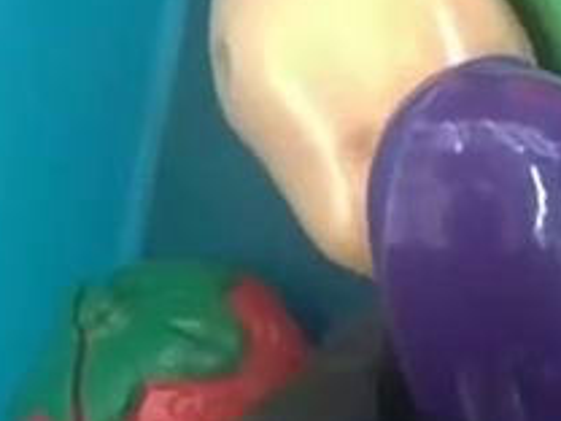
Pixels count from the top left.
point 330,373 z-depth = 3.1 in.
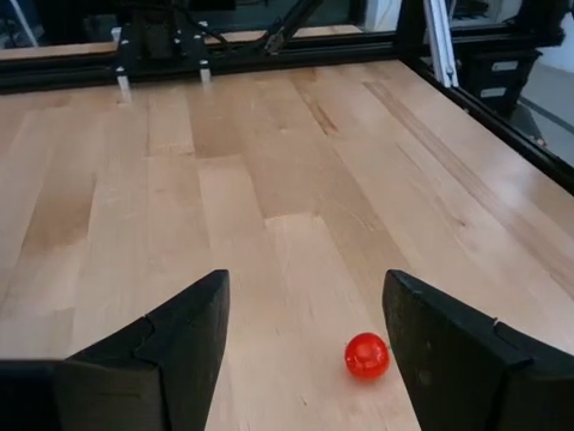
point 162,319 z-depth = 2.8 in.
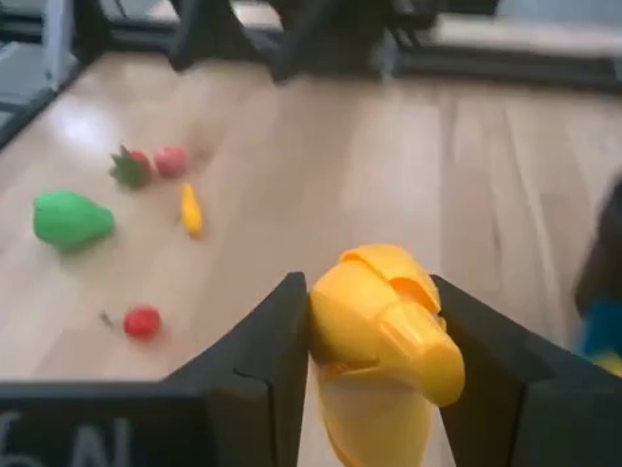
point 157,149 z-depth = 18.6 in.
